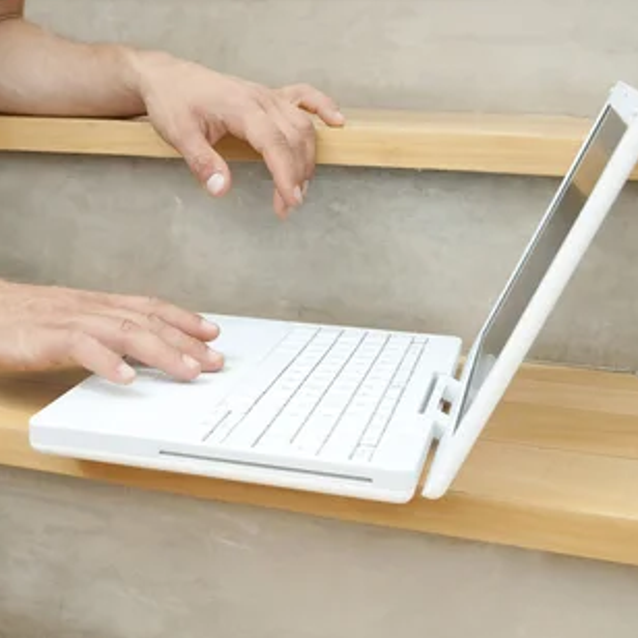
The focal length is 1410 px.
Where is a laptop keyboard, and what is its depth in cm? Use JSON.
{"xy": [320, 394], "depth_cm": 82.3}
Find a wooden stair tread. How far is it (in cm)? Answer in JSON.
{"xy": [334, 141], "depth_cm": 95.4}
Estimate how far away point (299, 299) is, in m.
1.012
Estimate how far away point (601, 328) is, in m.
0.966
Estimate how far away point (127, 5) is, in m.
1.268
